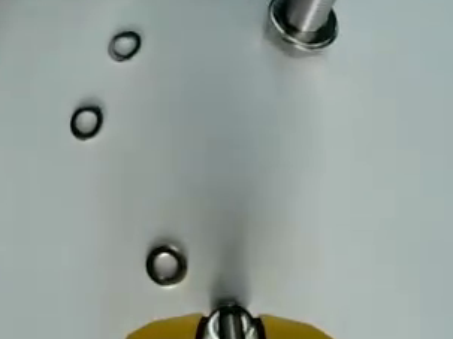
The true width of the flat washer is 2 centimetres.
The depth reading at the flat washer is 14 centimetres.
